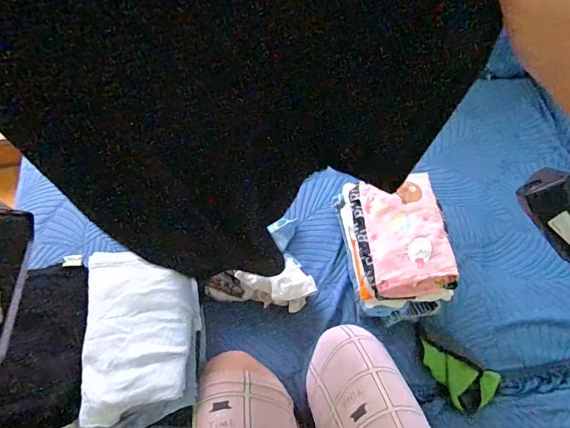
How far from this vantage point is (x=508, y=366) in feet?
2.460

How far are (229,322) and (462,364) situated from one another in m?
0.455

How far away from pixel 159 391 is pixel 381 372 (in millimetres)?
339

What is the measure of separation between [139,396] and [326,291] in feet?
1.293

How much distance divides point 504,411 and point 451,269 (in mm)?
307

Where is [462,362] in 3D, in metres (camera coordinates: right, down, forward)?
(0.335, 0.280, 0.741)

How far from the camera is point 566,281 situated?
78.1 centimetres

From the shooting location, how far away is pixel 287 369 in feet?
2.580

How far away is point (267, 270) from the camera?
66.4 cm

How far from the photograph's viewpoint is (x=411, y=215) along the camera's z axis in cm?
71.5

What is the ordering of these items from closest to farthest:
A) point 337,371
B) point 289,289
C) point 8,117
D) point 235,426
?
1. point 8,117
2. point 235,426
3. point 337,371
4. point 289,289

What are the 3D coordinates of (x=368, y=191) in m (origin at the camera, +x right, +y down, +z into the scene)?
(0.155, -0.039, 0.771)

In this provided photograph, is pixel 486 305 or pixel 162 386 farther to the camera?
pixel 486 305

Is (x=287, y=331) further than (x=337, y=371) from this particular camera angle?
Yes

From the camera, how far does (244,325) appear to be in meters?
0.815

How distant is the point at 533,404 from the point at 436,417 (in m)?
0.187

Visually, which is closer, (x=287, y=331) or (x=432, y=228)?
(x=432, y=228)

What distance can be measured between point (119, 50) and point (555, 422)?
87.2 centimetres

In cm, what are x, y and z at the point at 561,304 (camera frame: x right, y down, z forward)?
(55.3, 18.0, 78.6)

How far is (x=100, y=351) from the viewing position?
0.629 m

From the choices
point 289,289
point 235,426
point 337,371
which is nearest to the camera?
point 235,426

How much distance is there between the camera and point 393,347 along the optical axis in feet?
2.500

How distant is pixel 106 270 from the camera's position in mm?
696
